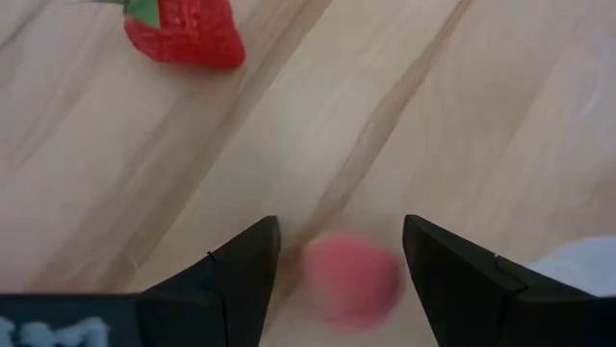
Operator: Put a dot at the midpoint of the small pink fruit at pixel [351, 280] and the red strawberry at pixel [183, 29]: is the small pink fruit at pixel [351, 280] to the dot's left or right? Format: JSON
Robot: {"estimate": "right"}
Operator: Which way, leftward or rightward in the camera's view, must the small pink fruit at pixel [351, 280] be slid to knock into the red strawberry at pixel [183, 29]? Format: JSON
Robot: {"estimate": "leftward"}
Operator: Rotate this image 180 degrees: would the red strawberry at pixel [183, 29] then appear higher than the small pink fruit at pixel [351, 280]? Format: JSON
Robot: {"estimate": "no"}
